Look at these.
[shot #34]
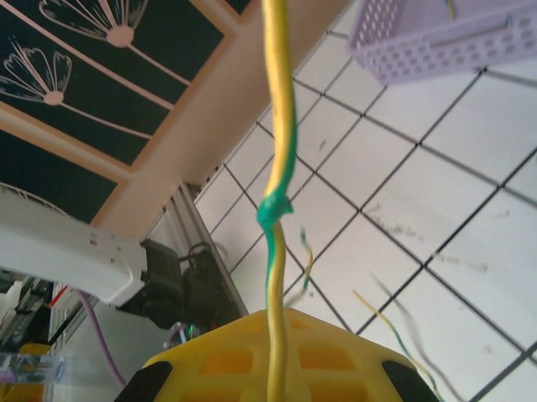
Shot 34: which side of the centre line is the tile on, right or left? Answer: right
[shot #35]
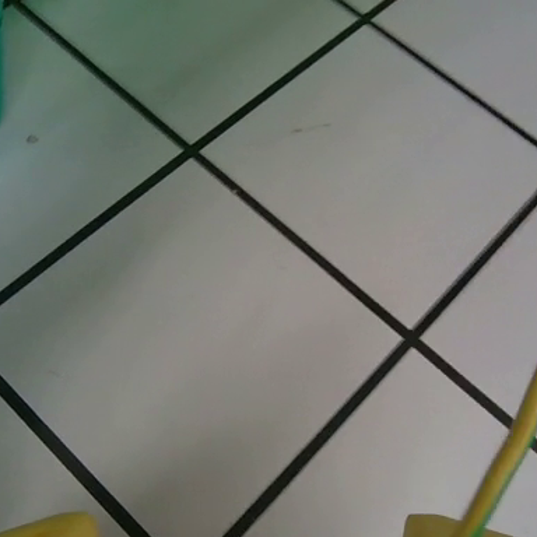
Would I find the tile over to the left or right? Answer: right
